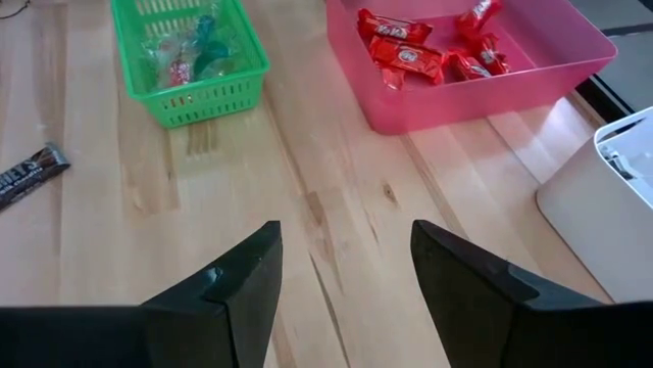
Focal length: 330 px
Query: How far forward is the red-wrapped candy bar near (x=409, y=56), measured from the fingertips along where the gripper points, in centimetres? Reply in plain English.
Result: In the gripper's forward direction, the gap from the tips to the red-wrapped candy bar near (x=409, y=56) measures 28.9 cm.
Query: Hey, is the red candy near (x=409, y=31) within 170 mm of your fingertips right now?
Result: no
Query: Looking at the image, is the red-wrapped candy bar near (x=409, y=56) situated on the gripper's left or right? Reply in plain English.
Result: To grasp the red-wrapped candy bar near (x=409, y=56), the jaws have to slide right.
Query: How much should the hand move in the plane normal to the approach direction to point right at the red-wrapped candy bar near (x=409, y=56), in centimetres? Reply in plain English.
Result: Aligning the claw with the red-wrapped candy bar near (x=409, y=56) in gripper coordinates takes 8.1 cm right and 5.6 cm up.
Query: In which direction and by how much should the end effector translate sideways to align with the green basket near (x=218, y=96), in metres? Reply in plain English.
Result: Seen from the wrist camera, the green basket near (x=218, y=96) is offset from the fingertips by 0.102 m left.
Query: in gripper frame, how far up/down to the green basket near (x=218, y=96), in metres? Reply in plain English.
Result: In the end effector's frame, the vertical correction needed to align with the green basket near (x=218, y=96) is 0.024 m up.
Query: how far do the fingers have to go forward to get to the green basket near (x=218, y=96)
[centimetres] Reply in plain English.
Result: The forward offset of the green basket near (x=218, y=96) from the gripper's fingertips along the tool axis is 19.7 cm.
